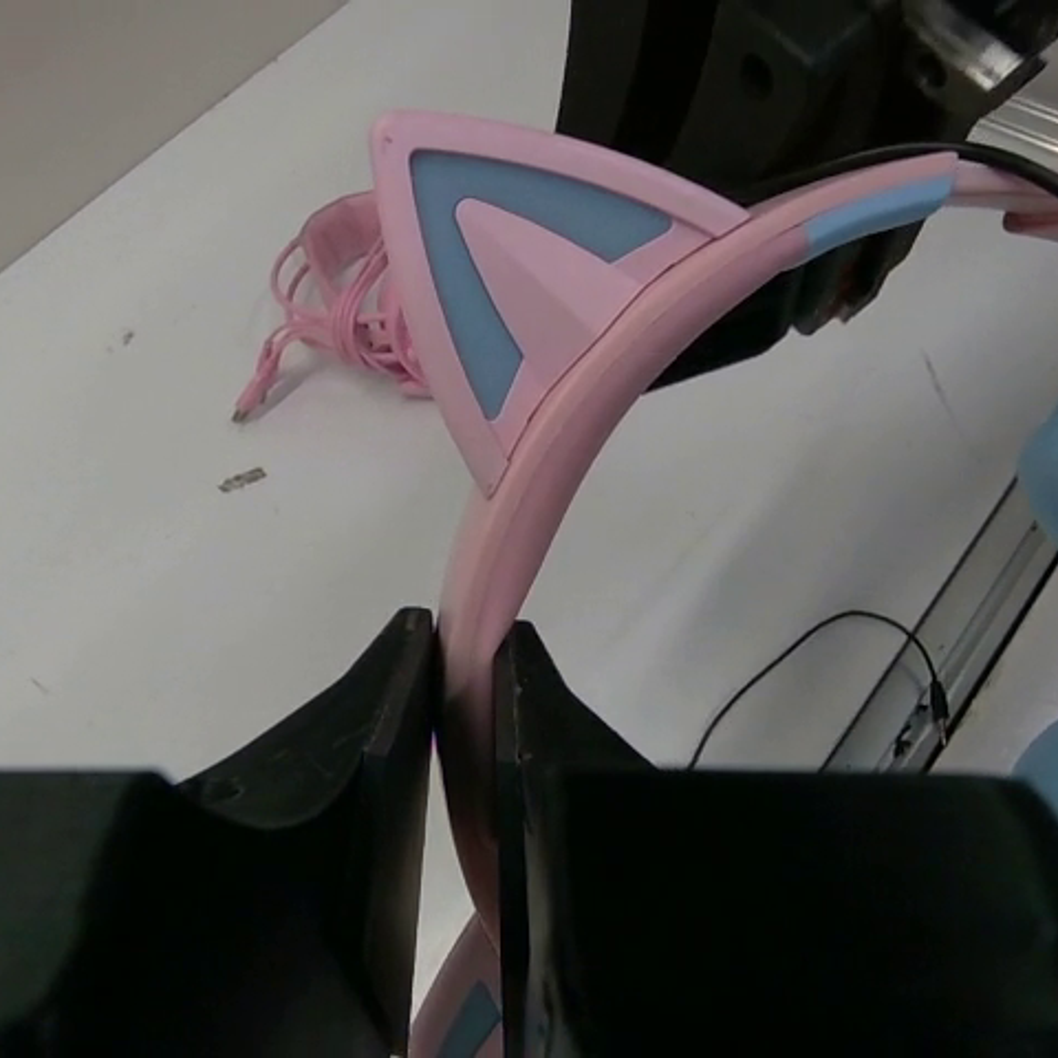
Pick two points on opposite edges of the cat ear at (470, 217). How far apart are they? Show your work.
Real span ≈ 3.7 cm
Edges: (375, 129), (598, 336)
Span in pixels = √((598 − 375)² + (336 − 129)²) = 304 px
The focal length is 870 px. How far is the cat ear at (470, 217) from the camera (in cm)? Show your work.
Depth = focal length × real span ÷ span in pixels = 870 × 3.7 ÷ 304 = 10.6 cm
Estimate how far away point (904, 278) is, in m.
0.587
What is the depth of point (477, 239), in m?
0.109
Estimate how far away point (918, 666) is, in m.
0.470
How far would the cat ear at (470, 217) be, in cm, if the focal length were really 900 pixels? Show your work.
Depth = focal length × real span ÷ span in pixels = 900 × 3.7 ÷ 304 = 11.0 cm
